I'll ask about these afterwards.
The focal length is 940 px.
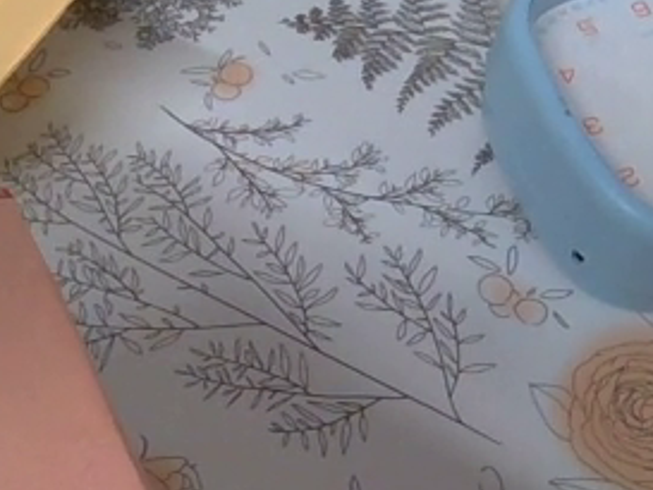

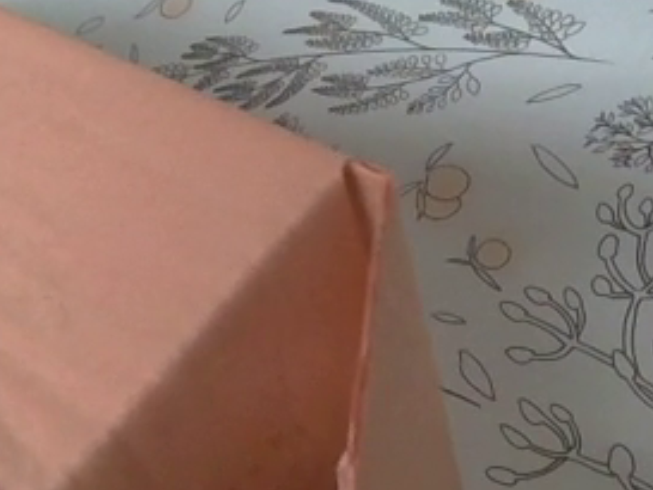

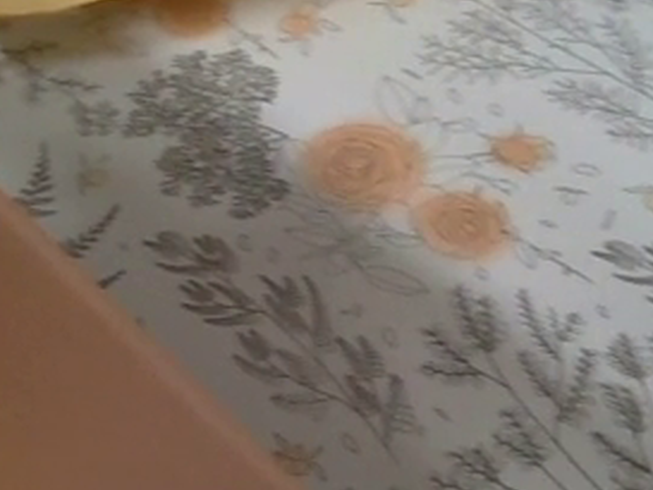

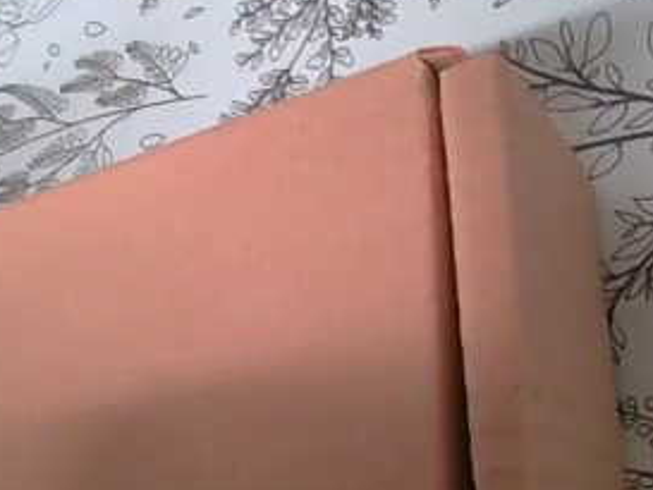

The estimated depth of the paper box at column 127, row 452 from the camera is 11 cm.
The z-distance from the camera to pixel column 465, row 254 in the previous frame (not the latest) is 30 cm.
